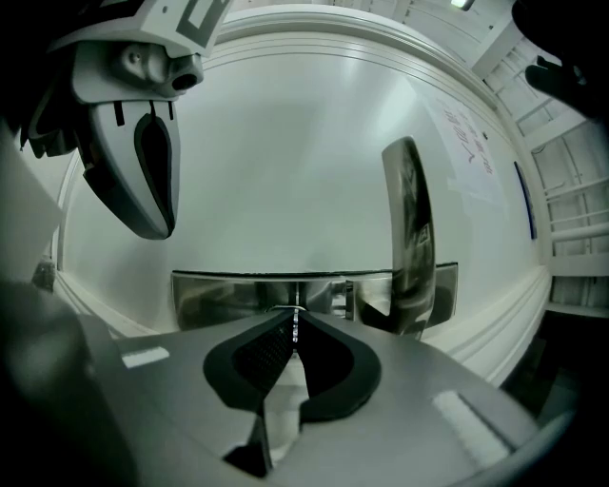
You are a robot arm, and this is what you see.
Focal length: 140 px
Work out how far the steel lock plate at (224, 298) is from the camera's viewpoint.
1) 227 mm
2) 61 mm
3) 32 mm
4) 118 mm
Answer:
4
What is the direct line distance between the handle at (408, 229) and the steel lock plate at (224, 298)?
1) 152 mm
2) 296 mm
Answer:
1
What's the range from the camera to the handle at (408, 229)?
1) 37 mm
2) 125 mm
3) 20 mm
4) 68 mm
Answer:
4
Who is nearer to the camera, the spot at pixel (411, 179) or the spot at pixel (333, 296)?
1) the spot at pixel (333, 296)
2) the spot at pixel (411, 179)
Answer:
2
